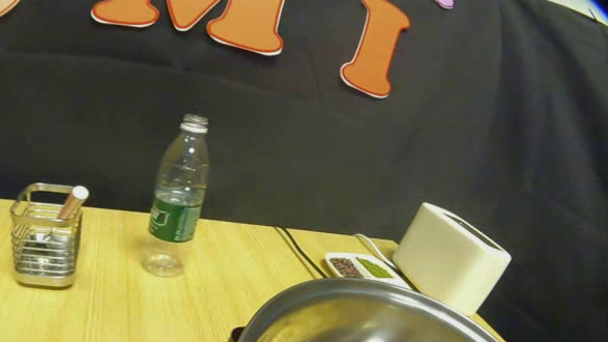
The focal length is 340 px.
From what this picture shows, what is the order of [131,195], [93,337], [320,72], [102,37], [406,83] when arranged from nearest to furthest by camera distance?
1. [93,337]
2. [102,37]
3. [131,195]
4. [320,72]
5. [406,83]

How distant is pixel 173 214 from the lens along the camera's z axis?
376mm

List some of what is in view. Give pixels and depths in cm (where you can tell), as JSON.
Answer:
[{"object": "steel pot", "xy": [388, 326], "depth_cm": 27.5}, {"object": "water bottle", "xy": [179, 197]}, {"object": "wire holder", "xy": [45, 239]}]

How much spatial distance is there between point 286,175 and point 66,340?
1.941ft

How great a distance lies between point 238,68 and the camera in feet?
2.061

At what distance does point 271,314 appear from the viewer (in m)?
0.199

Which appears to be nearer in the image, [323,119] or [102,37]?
[102,37]

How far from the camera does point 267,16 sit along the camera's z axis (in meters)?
0.617

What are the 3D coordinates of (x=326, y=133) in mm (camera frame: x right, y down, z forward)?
(56, -99, 765)

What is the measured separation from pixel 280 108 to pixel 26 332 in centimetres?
62.9

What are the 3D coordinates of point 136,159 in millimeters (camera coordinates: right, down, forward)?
(-324, -36, 593)

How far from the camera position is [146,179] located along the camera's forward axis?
2.024 feet

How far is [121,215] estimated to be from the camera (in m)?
0.518

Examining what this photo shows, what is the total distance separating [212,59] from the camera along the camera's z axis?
60.0cm

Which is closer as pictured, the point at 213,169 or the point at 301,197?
the point at 213,169

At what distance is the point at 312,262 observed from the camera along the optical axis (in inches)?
22.87

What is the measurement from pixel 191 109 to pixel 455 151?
80.6 centimetres

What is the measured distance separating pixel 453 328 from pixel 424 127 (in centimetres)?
72.6
